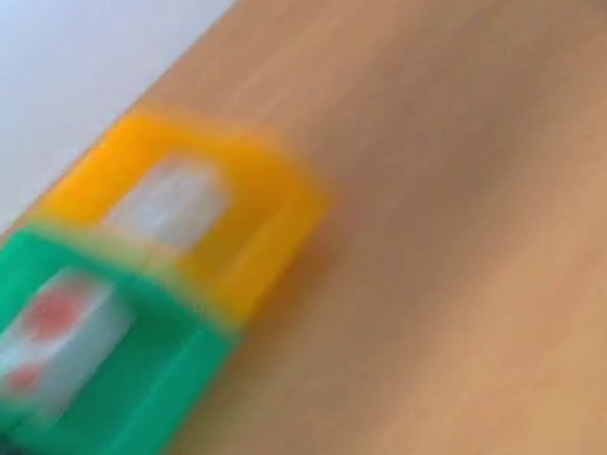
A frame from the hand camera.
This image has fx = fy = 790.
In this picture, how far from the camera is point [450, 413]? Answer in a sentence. Looking through the camera, point [450, 413] is about 0.462 m away.
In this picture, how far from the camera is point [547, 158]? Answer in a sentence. Looking through the camera, point [547, 158] is about 0.557 m away.
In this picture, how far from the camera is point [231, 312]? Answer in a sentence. Looking through the camera, point [231, 312] is about 0.512 m away.
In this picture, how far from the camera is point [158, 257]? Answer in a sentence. Looking through the camera, point [158, 257] is about 0.583 m away.
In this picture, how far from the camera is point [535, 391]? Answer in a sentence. Looking through the camera, point [535, 391] is about 0.454 m away.
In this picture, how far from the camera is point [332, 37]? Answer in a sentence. Looking through the camera, point [332, 37] is about 0.727 m away.
